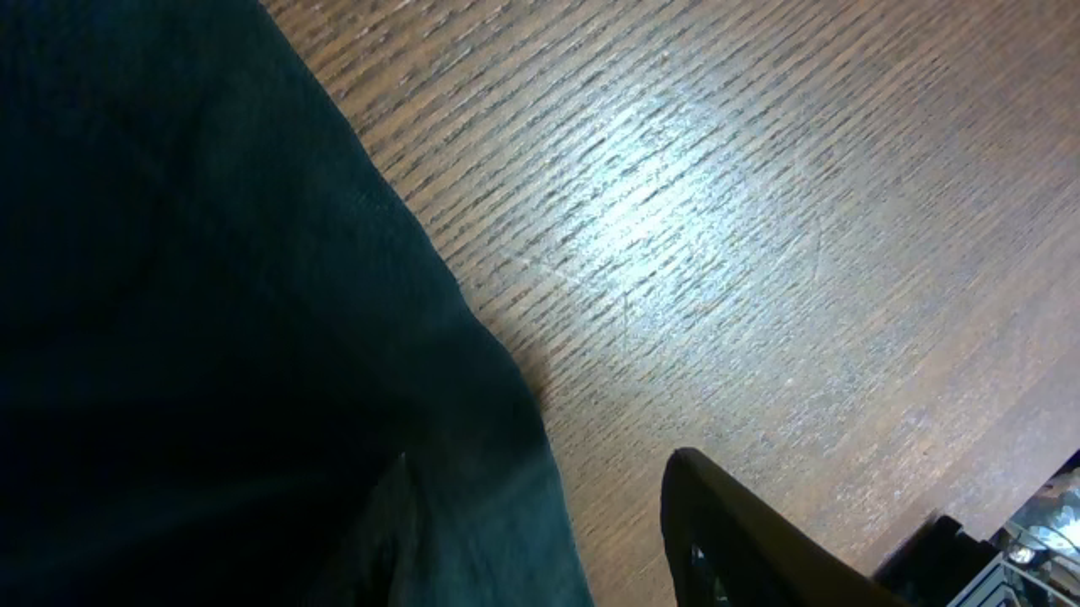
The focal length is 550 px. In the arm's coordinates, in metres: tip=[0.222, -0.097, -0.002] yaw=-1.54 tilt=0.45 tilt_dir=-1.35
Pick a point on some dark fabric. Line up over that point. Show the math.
Dark fabric: at (248, 351)
Spot straight below the gripper: (509, 466)
Offset right in the picture ≈ -0.040 m
Offset up in the picture ≈ 0.032 m
Picture right, in the arm's axes = (cos(yaw), sin(yaw)) = (cos(-1.54), sin(-1.54)) = (0.031, -1.000)
Picture up, in the arm's axes = (-sin(yaw), cos(yaw)) = (1.000, 0.031)
Move = offset right * picture right + offset up * picture up = -0.040 * (0.031, -1.000) + 0.032 * (1.000, 0.031) = (0.031, 0.041) m
New position = tip + move = (0.222, -0.097) + (0.031, 0.041) = (0.253, -0.056) m
Distance to move = sqrt(0.031^2 + 0.041^2) = 0.051 m
Lined up to begin with (within 0.02 m)? 0.051 >= 0.02, so no
